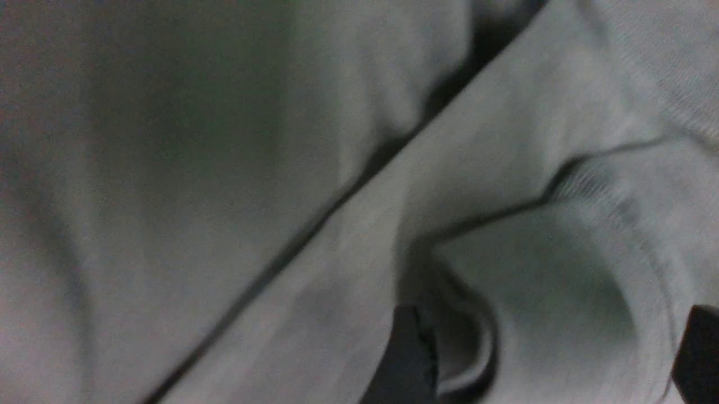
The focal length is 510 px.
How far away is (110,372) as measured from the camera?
0.15m

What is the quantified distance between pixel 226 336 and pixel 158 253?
0.110 ft

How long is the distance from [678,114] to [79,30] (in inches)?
8.10

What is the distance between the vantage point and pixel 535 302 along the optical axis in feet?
0.55

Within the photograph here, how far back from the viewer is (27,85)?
0.500 ft

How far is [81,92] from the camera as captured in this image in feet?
0.51

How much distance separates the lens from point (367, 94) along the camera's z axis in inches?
6.59

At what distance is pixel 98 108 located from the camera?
0.15 meters

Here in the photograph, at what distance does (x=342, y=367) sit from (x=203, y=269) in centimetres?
5.4

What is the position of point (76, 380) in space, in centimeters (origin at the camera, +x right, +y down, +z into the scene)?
(-8.8, 5.1, 15.3)

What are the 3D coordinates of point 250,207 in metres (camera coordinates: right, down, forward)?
(-0.038, -0.001, 0.163)

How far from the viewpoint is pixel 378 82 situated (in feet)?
0.55

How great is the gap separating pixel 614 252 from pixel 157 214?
154 millimetres

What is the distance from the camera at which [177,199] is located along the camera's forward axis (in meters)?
0.16

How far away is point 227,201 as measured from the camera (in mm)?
162

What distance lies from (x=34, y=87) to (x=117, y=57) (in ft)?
0.08

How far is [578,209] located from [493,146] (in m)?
0.04

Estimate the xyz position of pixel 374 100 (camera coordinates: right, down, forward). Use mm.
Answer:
(2, -37, 168)
